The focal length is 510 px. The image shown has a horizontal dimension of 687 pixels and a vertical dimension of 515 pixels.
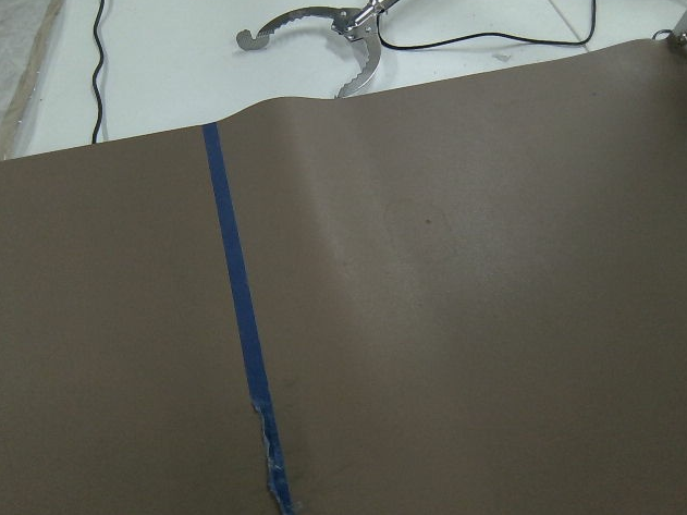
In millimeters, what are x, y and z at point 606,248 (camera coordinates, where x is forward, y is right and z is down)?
(309, 161, -5)

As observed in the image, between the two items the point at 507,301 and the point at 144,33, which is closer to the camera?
the point at 507,301

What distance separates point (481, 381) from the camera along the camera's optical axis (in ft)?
0.877

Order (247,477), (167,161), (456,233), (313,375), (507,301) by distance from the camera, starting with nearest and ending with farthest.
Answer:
(247,477), (313,375), (507,301), (456,233), (167,161)

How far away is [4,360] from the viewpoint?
27.1 centimetres

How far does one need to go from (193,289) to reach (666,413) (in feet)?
0.864

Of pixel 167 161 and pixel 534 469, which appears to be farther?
pixel 167 161

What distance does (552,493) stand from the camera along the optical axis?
241 millimetres

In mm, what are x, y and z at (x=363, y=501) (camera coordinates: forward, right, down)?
(239, 9, 115)

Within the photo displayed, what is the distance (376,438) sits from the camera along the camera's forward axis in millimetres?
253

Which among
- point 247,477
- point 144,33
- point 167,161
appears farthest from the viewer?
point 144,33

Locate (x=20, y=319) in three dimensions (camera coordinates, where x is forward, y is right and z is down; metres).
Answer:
(0.283, -0.181, 0.035)

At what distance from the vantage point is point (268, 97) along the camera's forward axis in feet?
1.698

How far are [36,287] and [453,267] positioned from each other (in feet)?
0.798

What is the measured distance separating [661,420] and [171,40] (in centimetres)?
56.4

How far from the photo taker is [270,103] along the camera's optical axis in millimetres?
360

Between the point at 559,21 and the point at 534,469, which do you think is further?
the point at 559,21

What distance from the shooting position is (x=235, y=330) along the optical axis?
0.920 feet

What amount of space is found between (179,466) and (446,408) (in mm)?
136

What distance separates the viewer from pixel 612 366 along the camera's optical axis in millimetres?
272

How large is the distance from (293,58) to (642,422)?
464 millimetres

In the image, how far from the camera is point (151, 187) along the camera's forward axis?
328 millimetres

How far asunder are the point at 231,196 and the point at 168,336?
9.8 centimetres
